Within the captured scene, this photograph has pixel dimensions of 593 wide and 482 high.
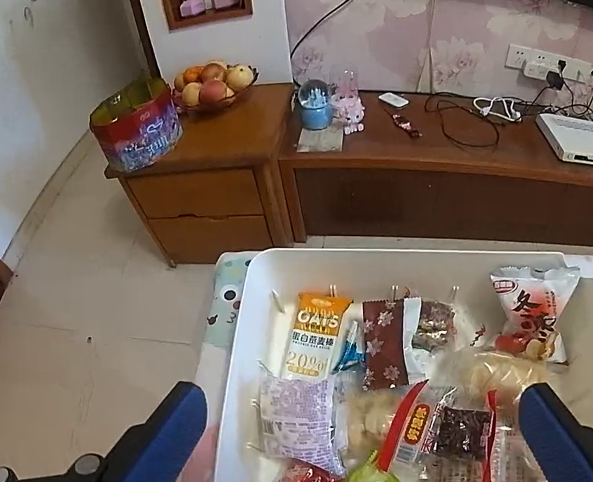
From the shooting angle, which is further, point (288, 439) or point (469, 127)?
point (469, 127)

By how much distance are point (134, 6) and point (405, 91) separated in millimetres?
2166

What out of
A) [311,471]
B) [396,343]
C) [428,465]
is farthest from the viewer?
[396,343]

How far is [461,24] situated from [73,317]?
1.721 meters

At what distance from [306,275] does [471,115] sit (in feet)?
3.426

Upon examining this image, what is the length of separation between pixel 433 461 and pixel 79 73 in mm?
2550

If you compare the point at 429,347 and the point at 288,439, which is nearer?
the point at 288,439

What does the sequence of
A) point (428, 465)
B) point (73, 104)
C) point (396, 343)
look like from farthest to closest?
point (73, 104) > point (396, 343) > point (428, 465)

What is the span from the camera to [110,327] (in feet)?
3.946

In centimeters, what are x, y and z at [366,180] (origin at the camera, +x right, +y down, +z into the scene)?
(20.2, -17.9, 107.5)

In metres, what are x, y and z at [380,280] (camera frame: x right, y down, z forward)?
(0.076, 0.035, 0.333)

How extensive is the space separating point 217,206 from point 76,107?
5.398 ft

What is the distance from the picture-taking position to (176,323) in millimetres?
1169

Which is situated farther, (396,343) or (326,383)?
(396,343)

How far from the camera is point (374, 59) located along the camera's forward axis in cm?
115.3

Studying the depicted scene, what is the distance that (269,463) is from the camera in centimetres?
28.3

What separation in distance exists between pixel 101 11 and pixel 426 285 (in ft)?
8.792

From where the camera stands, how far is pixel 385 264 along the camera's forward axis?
0.319 meters

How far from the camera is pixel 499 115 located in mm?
1080

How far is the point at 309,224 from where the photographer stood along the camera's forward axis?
4.185ft

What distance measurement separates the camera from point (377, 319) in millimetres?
316

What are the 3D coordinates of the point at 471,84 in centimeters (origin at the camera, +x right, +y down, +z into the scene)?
(59.0, -57.6, 113.8)

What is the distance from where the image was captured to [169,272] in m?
1.313
